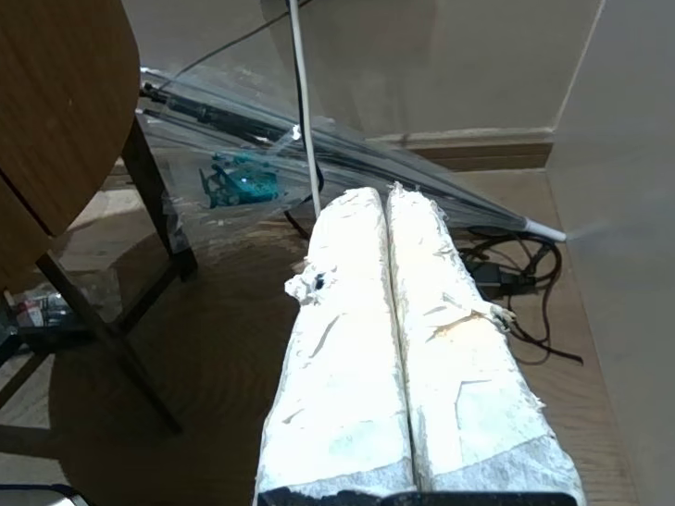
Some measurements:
What depth does the camera see the point at (557, 91) at, in inches? Roughly is fine. ~30 inches
What depth does the camera see the point at (555, 13) at, in inches? Roughly is fine. ~26 inches
What depth does the camera see the point at (113, 219) at, in inches? Roughly is fine. ~35 inches
What depth does the camera see the point at (159, 503) at, in inches? Roughly is fine. ~28 inches
What depth does the camera see the point at (633, 67) at, in inches? Roughly is fine. ~23 inches
What depth does the camera see the point at (75, 362) at, in inches? Roughly is fine. ~31 inches
Estimate the camera's range to the point at (106, 134). (Unit: inches) Roughly is fine. ~14 inches
